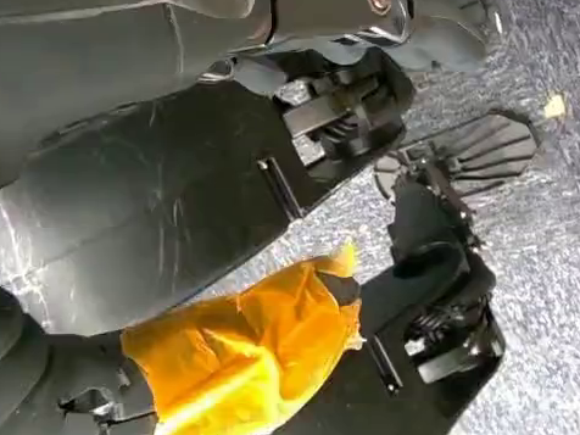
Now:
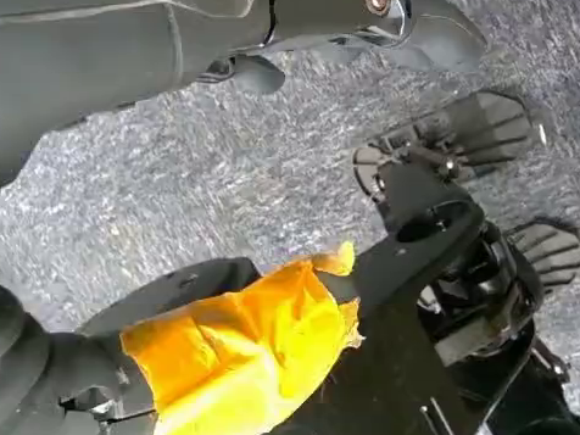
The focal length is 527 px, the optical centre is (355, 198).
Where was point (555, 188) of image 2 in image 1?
[509, 79]
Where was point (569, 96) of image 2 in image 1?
out of view
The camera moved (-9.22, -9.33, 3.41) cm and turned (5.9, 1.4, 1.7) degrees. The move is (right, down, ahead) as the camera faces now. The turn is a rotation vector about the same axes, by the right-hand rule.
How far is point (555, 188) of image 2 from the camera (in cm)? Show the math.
Match in image 1: (509, 79)
Lens distortion: small
With the camera's turn undone = (509, 79) rotated by (-5.9, -1.4, -1.7) degrees = (490, 131)
Disparity in x = 490 − 555 = -65 px
Pixels from centre = 490 − 355 = 135 px
Depth = (focal length × move right − pixels from centre × move ahead) ÷ disparity = (527 × (-9.22) − 135 × 3.41) ÷ (-65) = (-4858.94 − 460.35) ÷ (-65) = -5319.29 ÷ (-65) = 81.8 cm
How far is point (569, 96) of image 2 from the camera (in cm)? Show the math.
Match in image 1: out of view, so can't triangulate
Estimated depth ≈ 76.3 cm
